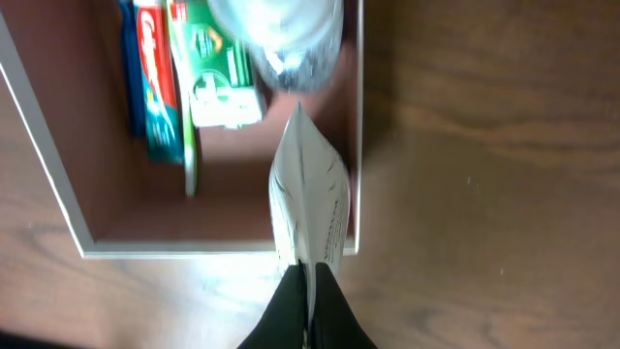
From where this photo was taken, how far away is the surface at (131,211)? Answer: approximately 26.6 cm
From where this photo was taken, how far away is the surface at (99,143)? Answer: approximately 23.6 cm
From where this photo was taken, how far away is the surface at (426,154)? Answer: approximately 27.0 cm
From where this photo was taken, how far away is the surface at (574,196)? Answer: approximately 27.8 cm
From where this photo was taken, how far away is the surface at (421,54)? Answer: approximately 23.8 cm
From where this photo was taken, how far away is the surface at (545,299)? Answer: approximately 32.7 cm
